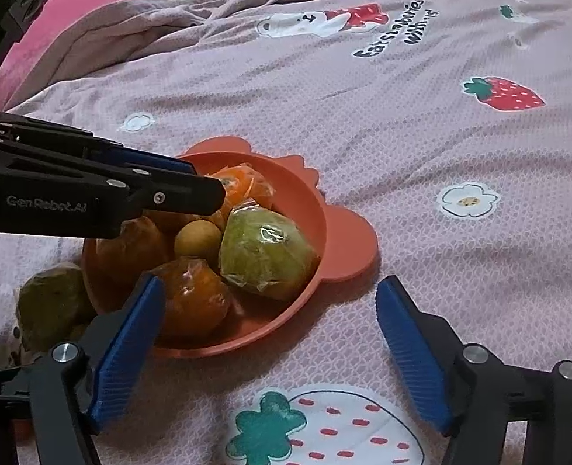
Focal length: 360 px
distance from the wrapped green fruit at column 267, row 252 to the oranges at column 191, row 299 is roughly 40 millimetres
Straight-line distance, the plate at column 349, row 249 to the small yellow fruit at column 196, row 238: 77 millimetres.
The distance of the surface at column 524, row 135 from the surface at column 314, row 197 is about 161 millimetres.
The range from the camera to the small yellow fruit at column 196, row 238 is 181 millimetres.
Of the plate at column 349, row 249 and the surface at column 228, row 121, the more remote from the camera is the surface at column 228, row 121.
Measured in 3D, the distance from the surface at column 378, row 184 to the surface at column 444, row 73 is 163 millimetres.
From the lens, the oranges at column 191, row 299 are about 151 millimetres away.
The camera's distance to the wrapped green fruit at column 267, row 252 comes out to 149 millimetres.
